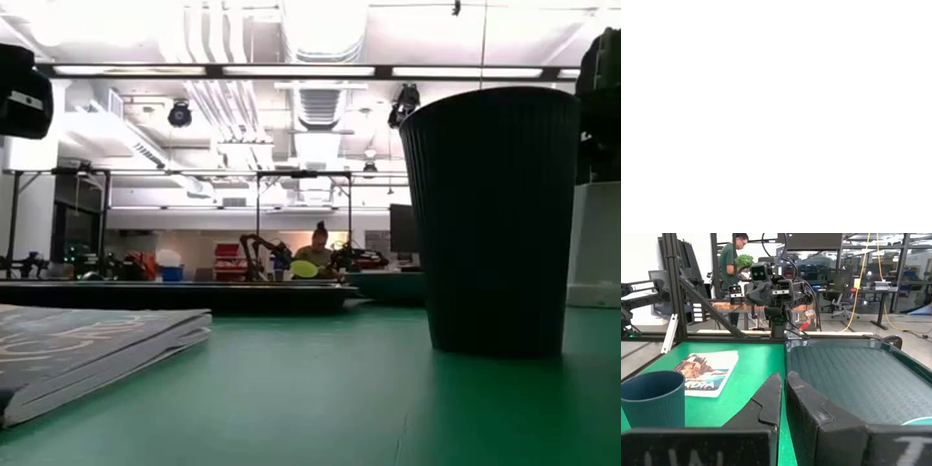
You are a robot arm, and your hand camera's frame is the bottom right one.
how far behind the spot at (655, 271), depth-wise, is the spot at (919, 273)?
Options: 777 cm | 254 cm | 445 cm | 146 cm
146 cm
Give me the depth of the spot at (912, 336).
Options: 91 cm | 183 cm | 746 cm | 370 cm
370 cm
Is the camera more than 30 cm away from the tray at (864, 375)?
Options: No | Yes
Yes
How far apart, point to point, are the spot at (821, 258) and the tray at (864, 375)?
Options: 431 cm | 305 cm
431 cm
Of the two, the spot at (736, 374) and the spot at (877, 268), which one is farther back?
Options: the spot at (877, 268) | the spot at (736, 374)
the spot at (877, 268)
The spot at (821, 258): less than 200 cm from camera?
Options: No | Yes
No
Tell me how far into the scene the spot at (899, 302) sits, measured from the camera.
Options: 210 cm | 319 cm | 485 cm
485 cm
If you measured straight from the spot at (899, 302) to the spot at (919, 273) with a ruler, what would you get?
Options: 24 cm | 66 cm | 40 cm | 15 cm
66 cm
